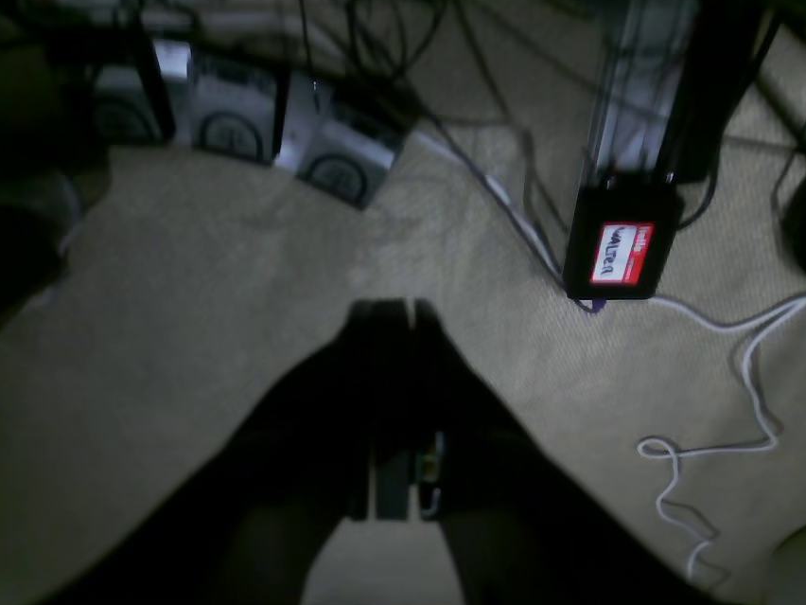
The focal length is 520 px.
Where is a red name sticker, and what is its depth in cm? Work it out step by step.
Pixel: (625, 236)
Opposite edges: (615, 283), (629, 224)
Size in the image = sqrt((629 - 615)**2 + (283 - 224)**2) = 61 px
Real size ~ 7.0 cm
Distance = focal length * real size / size in the image = 520 * 7.0 / 61 = 59.7 cm
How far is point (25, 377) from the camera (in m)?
0.95
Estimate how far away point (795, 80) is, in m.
0.53
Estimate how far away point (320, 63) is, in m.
0.54
